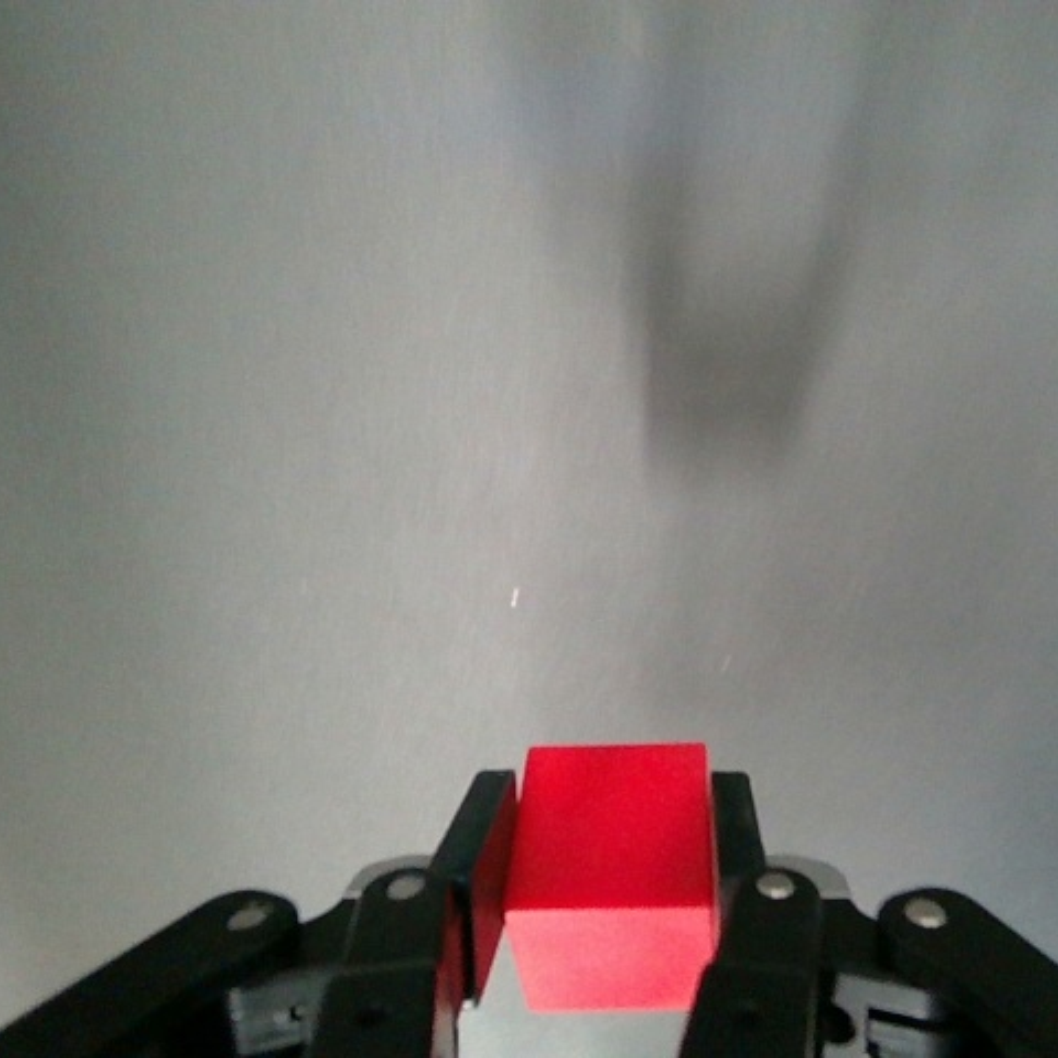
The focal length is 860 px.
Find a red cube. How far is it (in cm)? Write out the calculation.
Position in the image: (611, 873)
Edges: (608, 746), (613, 1011)
Size in pixels = sqrt((613 - 608)**2 + (1011 - 746)**2) = 265 px
Physical size ~ 4.3 cm
Depth = focal length * physical size / size in pixels = 860 * 4.3 / 265 = 14.0 cm
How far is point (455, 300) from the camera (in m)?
0.211
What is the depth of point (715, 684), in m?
0.270
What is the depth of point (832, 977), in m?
0.104
